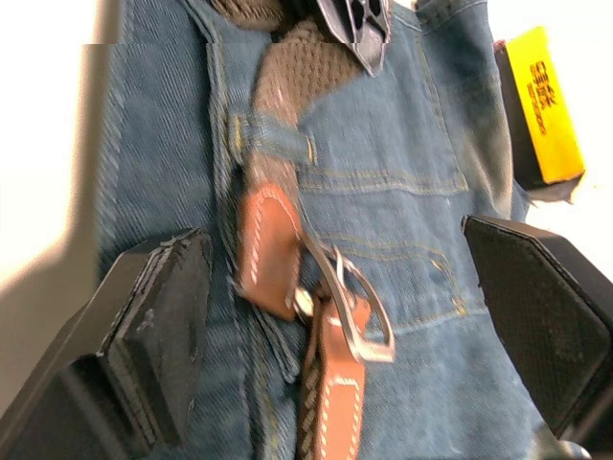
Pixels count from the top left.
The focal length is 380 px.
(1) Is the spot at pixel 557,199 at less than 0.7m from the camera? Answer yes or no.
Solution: yes
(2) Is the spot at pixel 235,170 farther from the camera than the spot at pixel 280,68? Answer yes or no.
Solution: no
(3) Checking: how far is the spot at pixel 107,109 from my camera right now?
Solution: 0.097m
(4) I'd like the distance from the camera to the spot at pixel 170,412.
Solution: 0.066m
